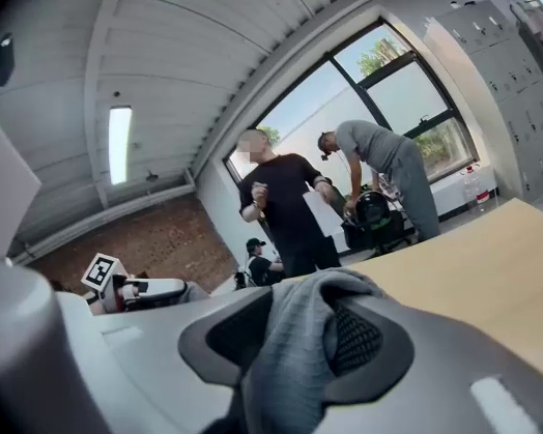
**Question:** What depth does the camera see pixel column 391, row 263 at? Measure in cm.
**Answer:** Estimated at 38.4cm.

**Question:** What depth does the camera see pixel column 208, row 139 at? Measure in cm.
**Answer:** Estimated at 253.3cm.

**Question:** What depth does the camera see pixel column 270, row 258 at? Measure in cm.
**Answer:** Estimated at 283.3cm.

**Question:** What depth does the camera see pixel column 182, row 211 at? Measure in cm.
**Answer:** Estimated at 322.6cm.

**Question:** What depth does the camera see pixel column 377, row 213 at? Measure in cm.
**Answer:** Estimated at 104.5cm.

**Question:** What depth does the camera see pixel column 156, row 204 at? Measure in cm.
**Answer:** Estimated at 291.6cm.

